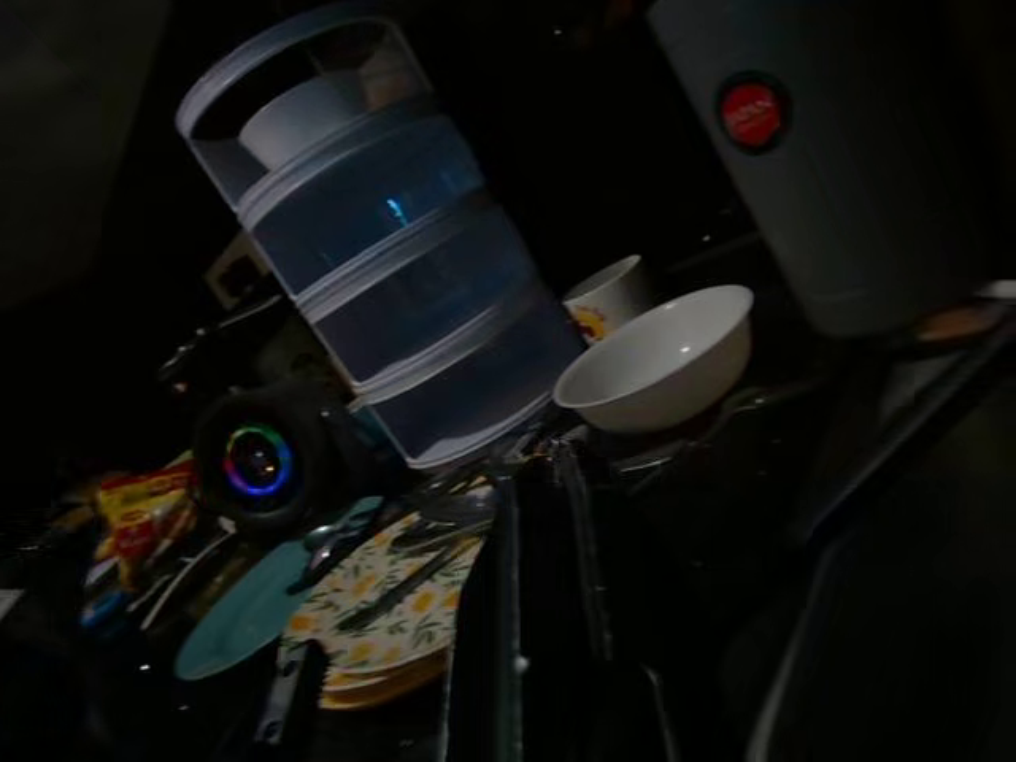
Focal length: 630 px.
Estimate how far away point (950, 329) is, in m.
0.38
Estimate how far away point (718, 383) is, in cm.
40.2
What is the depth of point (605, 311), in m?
0.57
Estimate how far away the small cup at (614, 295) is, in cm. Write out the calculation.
Physical size: about 7.4 cm
Edge pixels: (575, 320), (644, 278)
Size in the image = sqrt((644 - 575)^2 + (320 - 278)^2) = 81 px
Distance from the camera = focal length * physical size / size in the image = 630 * 7.4 / 81 = 57.6 cm
